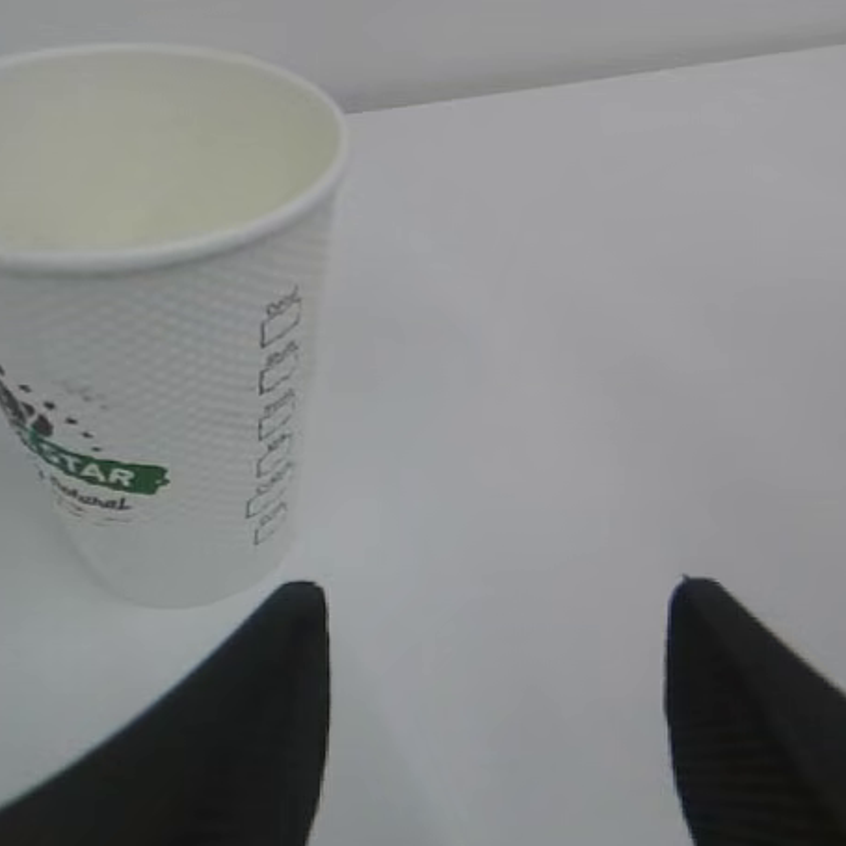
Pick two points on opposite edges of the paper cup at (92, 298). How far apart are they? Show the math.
Real size ≈ 10.5 cm
Opposite edges: (61, 514), (130, 46)
Size in the image = sqrt((130 - 61)^2 + (514 - 46)^2) = 473 px
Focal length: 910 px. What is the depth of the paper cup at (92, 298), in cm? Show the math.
Distance from the camera = focal length * real size / size in the image = 910 * 10.5 / 473 = 20.2 cm
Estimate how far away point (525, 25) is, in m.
0.476
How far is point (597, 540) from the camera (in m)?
0.261
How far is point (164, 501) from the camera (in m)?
0.199
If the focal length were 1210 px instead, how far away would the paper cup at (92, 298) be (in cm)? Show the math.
Distance from the camera = focal length * real size / size in the image = 1210 * 10.5 / 473 = 26.9 cm
